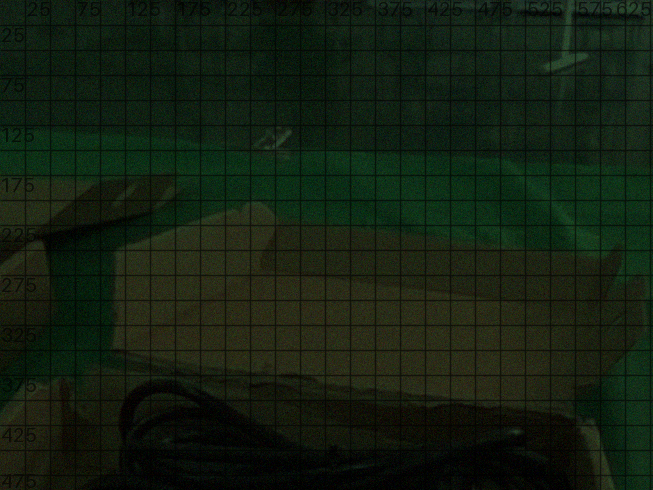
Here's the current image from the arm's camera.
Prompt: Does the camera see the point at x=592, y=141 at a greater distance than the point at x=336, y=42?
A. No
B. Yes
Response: A

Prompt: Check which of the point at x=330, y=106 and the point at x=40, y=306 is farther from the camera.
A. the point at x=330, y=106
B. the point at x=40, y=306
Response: A

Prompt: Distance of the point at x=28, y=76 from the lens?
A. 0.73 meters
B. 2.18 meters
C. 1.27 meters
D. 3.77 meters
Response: D

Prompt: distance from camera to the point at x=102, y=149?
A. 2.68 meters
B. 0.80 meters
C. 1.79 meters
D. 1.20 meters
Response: B

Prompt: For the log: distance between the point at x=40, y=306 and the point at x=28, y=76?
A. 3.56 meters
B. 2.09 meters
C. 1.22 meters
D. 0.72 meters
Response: A

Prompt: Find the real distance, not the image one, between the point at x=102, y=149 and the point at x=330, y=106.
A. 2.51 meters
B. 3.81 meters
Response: A

